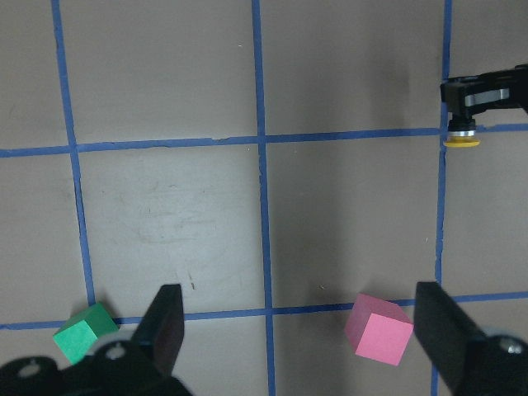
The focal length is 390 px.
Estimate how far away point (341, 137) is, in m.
0.503
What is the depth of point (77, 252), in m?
0.515
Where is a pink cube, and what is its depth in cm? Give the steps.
Location: (378, 330)
Edge pixels: (348, 320), (408, 339)
Size in pixels = sqrt((408 - 348)^2 + (339 - 320)^2) = 63 px
Actual size: about 8.1 cm
Depth = focal length * actual size / size in pixels = 390 * 8.1 / 63 = 50.1 cm
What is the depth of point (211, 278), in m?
0.530
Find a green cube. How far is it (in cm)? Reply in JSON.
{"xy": [91, 323], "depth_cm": 49.7}
